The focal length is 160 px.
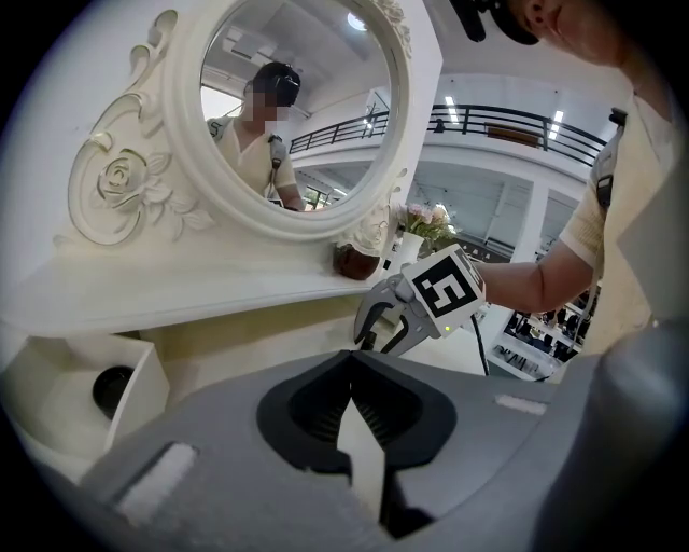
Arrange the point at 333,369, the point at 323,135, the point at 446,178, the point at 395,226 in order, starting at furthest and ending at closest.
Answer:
the point at 323,135, the point at 446,178, the point at 395,226, the point at 333,369

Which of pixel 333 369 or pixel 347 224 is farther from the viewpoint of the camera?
pixel 347 224

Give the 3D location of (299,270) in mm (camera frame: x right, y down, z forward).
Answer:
(-87, -1, 290)

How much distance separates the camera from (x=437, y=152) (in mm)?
2008

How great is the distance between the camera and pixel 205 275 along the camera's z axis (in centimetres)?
16.3

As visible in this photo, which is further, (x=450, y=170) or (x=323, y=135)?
(x=323, y=135)

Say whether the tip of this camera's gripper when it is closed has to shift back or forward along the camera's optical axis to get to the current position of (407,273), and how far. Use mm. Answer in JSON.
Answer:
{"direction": "forward", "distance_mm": 74}

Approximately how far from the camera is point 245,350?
0.19 m

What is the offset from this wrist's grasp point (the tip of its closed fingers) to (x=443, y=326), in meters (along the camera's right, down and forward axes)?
(0.100, 0.009, 0.053)

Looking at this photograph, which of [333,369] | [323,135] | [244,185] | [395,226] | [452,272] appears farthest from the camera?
[323,135]

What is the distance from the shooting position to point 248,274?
0.21 m

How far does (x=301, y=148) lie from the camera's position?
14.033 ft

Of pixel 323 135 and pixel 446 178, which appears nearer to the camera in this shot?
pixel 446 178

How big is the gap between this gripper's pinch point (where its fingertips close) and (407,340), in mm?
140

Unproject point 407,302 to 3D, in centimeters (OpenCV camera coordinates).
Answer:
(8.1, 4.3, 20.9)

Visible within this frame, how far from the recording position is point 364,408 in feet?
0.28

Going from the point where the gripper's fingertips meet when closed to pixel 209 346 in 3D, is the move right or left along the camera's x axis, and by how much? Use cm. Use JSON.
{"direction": "left", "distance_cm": 19.0}

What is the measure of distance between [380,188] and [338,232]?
0.556ft

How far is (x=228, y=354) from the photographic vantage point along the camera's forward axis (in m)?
0.17

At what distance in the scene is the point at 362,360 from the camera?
0.298ft

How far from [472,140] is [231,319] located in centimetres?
306.8

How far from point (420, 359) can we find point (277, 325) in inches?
10.90

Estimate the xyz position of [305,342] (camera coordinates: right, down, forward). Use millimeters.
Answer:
(-68, 116, 247)

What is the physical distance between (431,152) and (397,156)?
260.1 centimetres

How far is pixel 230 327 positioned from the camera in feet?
0.70

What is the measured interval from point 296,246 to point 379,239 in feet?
0.84

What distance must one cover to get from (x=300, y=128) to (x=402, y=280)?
6502 mm
